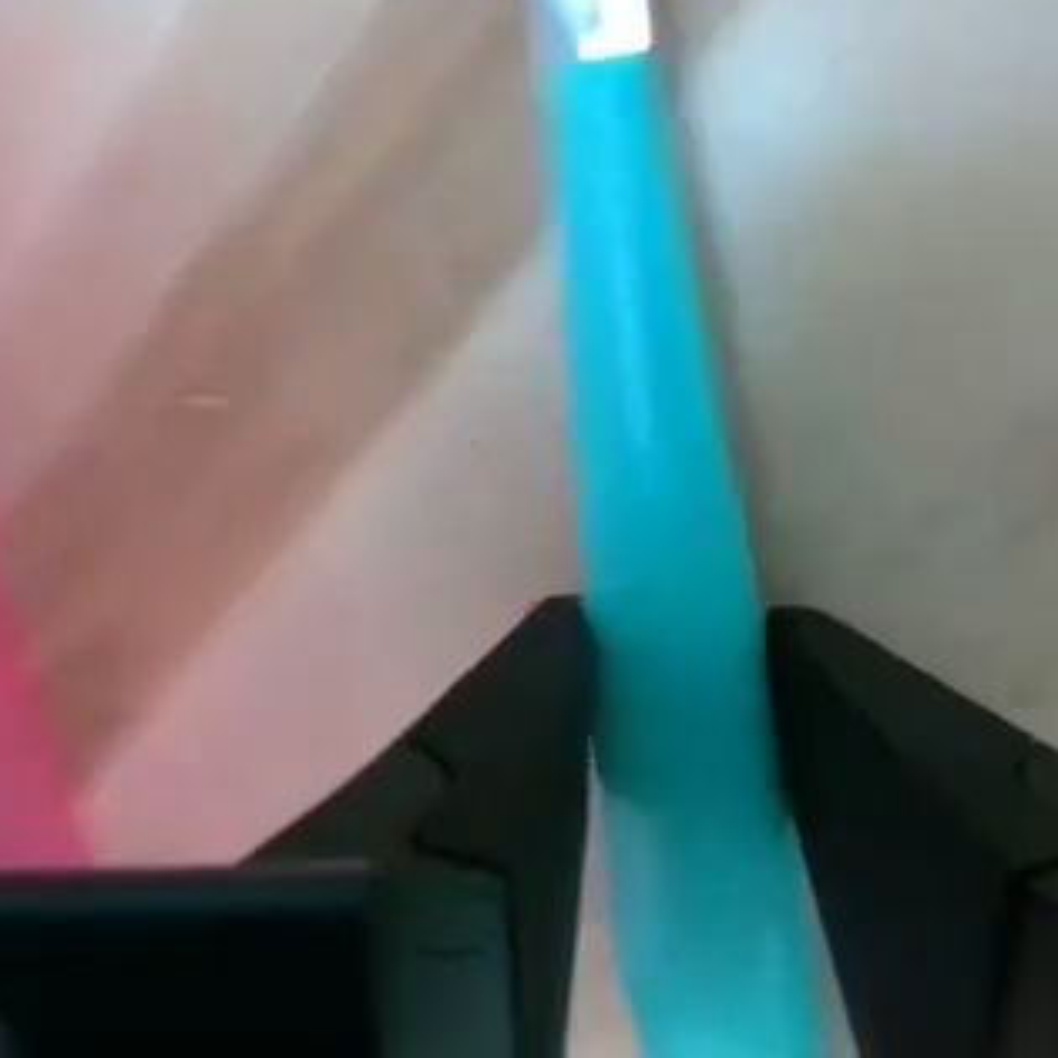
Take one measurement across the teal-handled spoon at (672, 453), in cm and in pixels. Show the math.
Physical size ~ 1.5 cm
Edges: (572, 469), (732, 444)
Apparent size = sqrt((732 - 572)**2 + (469 - 444)**2) = 162 px
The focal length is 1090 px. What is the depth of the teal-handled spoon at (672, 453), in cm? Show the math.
Depth = focal length * physical size / apparent size = 1090 * 1.5 / 162 = 10.1 cm
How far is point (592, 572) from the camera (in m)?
0.101
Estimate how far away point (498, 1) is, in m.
0.099
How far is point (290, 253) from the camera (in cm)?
10.8
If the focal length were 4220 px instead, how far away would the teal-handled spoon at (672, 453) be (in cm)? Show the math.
Depth = focal length * physical size / apparent size = 4220 * 1.5 / 162 = 39.1 cm
